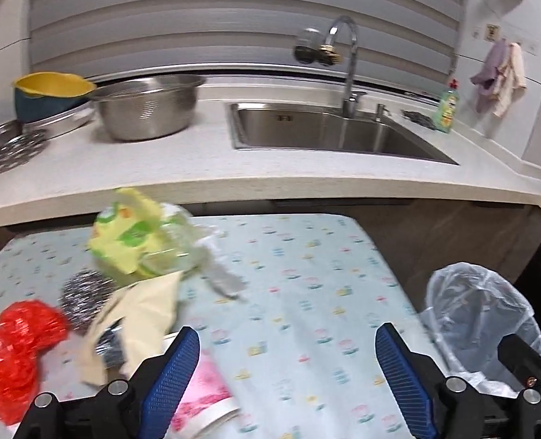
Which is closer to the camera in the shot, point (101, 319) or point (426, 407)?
point (426, 407)

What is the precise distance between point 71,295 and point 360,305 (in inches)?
13.53

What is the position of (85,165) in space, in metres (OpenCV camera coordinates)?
(-0.348, -0.110, 0.459)

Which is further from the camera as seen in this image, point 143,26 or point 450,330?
point 143,26

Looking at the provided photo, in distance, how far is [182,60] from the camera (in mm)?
824

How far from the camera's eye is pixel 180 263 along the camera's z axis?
1.054ft

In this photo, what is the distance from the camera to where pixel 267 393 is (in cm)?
23.2

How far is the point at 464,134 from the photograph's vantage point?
96.8cm

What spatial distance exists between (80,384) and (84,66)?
973mm

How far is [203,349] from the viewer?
26.8cm

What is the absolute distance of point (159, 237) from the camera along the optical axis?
32.6cm

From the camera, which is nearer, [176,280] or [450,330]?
[176,280]

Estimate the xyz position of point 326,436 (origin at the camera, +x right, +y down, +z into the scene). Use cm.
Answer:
(4.7, 18.8, 19.6)

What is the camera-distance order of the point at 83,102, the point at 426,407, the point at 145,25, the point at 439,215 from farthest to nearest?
the point at 145,25 → the point at 83,102 → the point at 439,215 → the point at 426,407

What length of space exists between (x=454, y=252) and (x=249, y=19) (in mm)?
957

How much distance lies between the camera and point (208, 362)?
22.5cm

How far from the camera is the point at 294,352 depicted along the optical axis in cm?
27.1

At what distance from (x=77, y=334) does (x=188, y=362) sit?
10.32 inches

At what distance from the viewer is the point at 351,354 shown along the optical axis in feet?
0.89

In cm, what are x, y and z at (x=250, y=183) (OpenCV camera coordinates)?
(-3.1, -5.5, 44.2)

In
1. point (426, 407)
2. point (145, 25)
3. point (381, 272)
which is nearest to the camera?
point (426, 407)

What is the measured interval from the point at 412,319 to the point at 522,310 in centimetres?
24.8

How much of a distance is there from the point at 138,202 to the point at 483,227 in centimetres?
83.5
